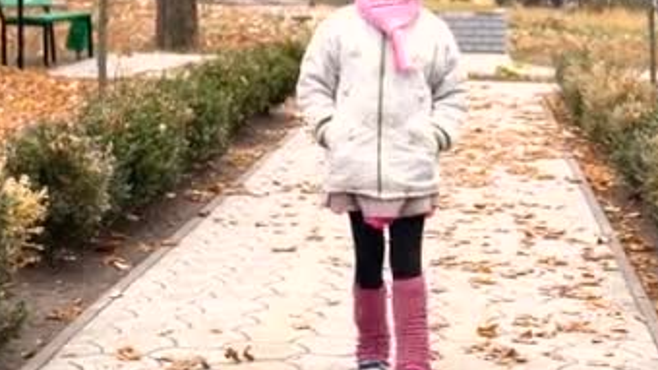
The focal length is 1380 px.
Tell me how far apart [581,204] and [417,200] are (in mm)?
4118

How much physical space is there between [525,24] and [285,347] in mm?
21356

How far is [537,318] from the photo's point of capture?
18.6 ft

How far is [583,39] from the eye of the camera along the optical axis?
22740 mm

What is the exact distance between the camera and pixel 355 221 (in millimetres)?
4533

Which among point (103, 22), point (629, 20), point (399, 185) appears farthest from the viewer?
point (629, 20)

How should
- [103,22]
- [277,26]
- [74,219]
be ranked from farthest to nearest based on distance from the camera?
[277,26] > [103,22] > [74,219]

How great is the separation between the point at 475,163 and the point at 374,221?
5.53m

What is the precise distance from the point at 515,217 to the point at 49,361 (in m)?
3.58

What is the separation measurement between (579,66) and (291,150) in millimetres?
3158

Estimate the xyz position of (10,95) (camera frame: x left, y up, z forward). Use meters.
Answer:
(2.87, 0.80, 12.58)

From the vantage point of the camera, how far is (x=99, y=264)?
6544mm

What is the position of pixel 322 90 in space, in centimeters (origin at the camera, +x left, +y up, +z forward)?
(2, 30, 442)

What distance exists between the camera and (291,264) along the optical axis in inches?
261

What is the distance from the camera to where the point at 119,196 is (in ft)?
22.3

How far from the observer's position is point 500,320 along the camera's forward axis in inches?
221

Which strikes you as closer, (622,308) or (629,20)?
(622,308)

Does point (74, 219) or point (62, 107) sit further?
point (62, 107)

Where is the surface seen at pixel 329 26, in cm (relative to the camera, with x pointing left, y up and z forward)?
(0, 51, 440)

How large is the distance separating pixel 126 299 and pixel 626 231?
3055 millimetres

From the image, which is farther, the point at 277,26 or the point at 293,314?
the point at 277,26

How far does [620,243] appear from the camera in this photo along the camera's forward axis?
7.20 meters

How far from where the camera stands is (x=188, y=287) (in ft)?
20.1
